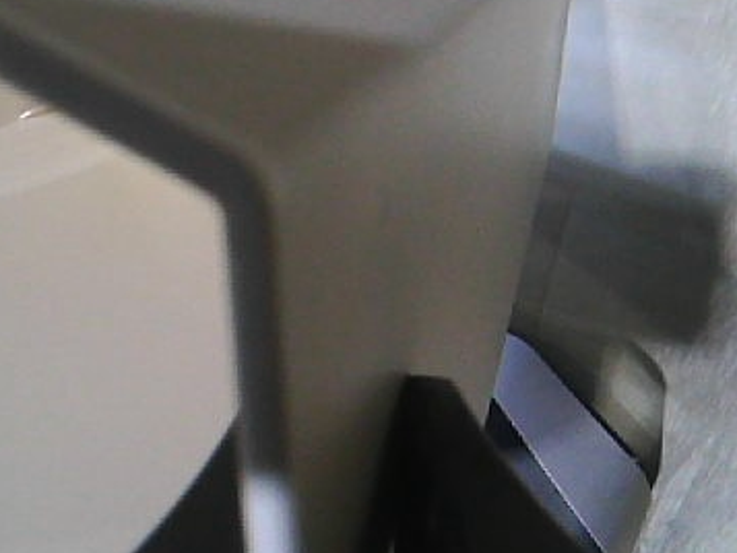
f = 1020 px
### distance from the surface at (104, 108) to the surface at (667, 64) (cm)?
67.1 centimeters.

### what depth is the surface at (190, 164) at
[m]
0.074 meters.

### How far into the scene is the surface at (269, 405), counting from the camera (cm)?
9.3 centimeters.

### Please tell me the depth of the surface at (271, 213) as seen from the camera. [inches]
2.9 inches.

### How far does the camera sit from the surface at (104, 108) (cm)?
7.5 centimeters.

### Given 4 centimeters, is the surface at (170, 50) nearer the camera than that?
Nope.

